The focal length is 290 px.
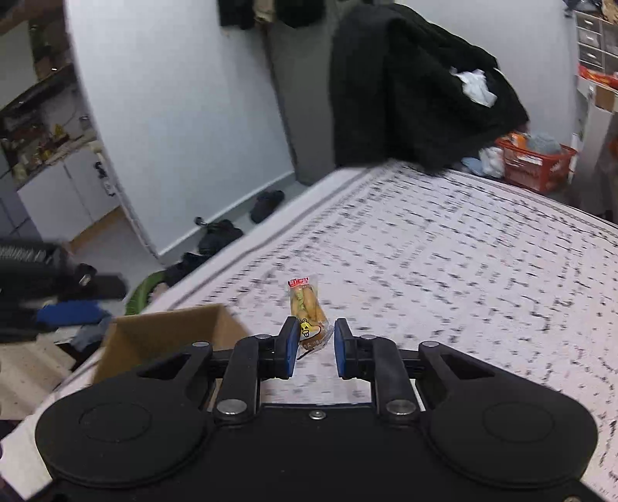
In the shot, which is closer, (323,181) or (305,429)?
(305,429)

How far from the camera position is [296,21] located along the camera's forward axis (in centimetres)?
87.1

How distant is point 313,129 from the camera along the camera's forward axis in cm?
130.7

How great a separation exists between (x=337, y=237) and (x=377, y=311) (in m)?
0.145

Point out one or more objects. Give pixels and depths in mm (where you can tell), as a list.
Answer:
- yellow snack packet [307,305]
- box [162,332]: 254 mm
- red basket [537,162]: 375 mm

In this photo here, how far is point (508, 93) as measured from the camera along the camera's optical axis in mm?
475

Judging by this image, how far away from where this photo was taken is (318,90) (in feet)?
3.724

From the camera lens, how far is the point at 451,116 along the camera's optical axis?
472 millimetres

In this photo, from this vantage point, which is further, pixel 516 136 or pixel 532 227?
pixel 516 136

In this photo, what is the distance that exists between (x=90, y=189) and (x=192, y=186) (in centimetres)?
125.4

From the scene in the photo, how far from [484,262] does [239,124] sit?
128.4 centimetres

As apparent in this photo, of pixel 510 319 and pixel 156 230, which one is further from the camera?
pixel 156 230

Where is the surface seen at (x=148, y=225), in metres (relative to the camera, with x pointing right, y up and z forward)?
(-0.750, 0.133, 1.118)

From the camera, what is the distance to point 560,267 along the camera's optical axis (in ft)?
0.858

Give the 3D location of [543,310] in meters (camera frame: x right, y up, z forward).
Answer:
(0.239, -0.059, 0.231)

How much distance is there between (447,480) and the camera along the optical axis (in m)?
0.034

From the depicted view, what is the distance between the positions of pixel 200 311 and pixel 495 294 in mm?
300

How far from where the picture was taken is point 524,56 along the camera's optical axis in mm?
498
